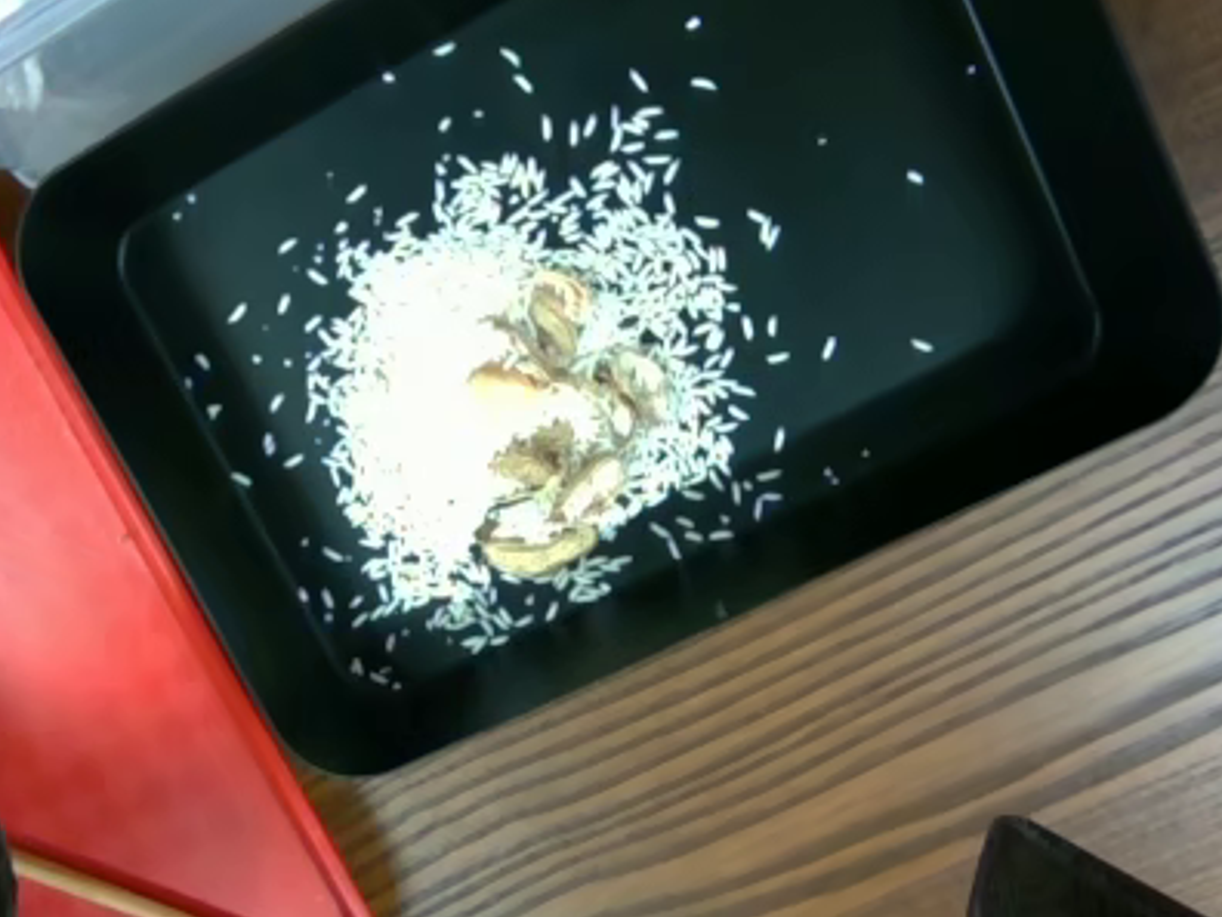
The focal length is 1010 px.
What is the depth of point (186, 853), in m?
0.337
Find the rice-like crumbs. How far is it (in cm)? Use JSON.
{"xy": [501, 406], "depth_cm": 29.1}
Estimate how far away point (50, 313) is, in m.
0.271
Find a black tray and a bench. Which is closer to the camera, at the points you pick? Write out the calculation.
Black tray: at (995, 220), depth ≈ 27.5 cm
Bench: at (905, 748), depth ≈ 30.8 cm
Comparison: 27.5 < 30.8
Closer: black tray
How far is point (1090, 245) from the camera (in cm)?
26.8
